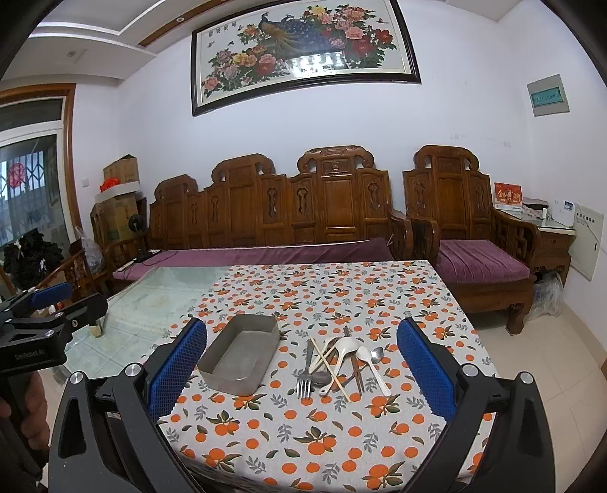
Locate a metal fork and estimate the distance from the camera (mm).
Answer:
(305, 376), 418 mm

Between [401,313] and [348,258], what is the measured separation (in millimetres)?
719

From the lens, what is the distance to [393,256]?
1.25 metres

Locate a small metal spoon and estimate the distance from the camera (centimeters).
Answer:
[376,355], 43.7 centimeters

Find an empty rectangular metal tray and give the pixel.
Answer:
[241,353]

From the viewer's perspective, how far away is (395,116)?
4.305ft

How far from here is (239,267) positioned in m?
1.01

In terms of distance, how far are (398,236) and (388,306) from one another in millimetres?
609

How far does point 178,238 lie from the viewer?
185.5cm

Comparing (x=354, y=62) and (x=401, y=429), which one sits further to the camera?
(x=354, y=62)

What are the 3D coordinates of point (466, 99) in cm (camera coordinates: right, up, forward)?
(121.1, 116.0, 110.6)

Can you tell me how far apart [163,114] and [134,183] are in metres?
0.72

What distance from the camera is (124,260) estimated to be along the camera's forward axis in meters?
1.59

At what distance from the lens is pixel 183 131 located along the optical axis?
5.414ft

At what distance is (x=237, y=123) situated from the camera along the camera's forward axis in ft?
5.09

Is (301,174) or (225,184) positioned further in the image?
(225,184)

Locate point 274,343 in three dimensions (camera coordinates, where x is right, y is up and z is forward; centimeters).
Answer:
(-6.3, -19.9, 50.2)

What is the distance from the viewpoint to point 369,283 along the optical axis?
0.76 m

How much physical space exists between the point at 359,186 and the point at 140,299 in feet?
4.64

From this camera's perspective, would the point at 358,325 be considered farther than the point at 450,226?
No

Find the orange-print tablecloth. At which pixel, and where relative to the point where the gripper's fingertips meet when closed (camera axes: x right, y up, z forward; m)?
(342, 296), offset (0.121, -0.087, 0.576)
